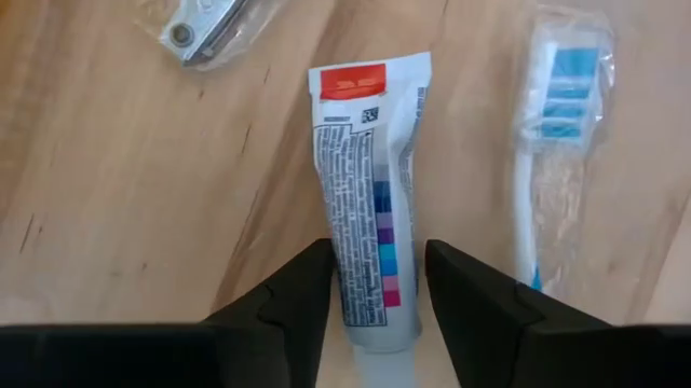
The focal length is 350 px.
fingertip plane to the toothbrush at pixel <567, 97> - 11 mm.
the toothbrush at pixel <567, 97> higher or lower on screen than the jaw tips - Higher.
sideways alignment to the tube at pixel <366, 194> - 5 mm left.
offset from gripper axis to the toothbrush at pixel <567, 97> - 55 mm right, 48 mm up.
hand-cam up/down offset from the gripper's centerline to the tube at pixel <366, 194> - 25 mm up.
